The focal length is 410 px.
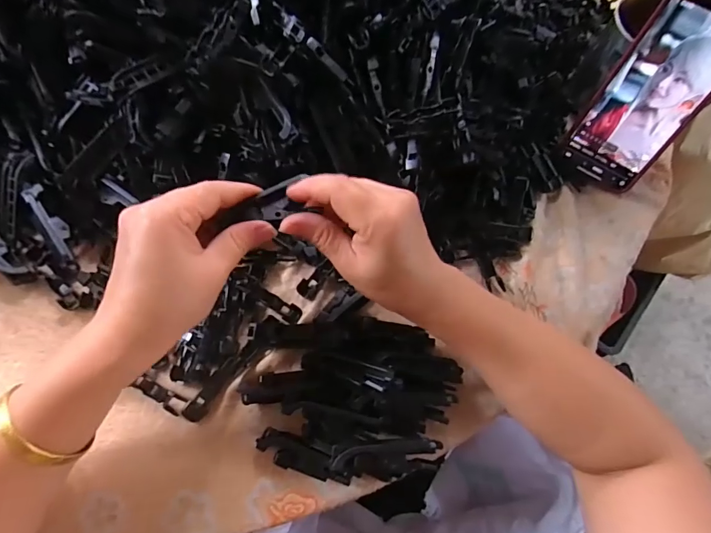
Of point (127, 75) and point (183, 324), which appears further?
point (127, 75)

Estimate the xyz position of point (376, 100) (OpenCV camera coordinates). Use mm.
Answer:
(16, -133, 328)

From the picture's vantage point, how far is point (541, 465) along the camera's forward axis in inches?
18.28

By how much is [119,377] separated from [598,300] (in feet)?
1.19

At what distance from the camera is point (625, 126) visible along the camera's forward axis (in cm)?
35.6

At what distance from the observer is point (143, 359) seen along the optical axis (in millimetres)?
226

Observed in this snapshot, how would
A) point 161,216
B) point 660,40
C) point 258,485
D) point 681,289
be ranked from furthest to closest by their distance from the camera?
point 681,289 > point 660,40 > point 258,485 > point 161,216

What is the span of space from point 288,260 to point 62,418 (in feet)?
0.62

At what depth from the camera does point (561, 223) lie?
0.38 m

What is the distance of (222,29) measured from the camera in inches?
11.71

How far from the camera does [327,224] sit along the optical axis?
26.2cm

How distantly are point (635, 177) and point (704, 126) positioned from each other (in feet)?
0.74

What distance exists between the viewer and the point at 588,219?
1.235 feet

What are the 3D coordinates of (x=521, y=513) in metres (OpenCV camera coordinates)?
(0.191, 0.284, 0.468)

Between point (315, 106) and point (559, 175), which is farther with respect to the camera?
point (559, 175)

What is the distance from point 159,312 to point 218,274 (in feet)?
0.13

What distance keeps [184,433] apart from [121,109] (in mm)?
256

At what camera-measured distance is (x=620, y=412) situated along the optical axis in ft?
0.93

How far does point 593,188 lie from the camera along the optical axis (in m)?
0.39

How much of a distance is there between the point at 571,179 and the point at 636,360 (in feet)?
3.16

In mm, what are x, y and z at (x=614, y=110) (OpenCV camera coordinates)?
(225, -135, 355)

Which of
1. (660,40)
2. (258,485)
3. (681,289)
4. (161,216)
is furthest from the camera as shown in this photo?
(681,289)
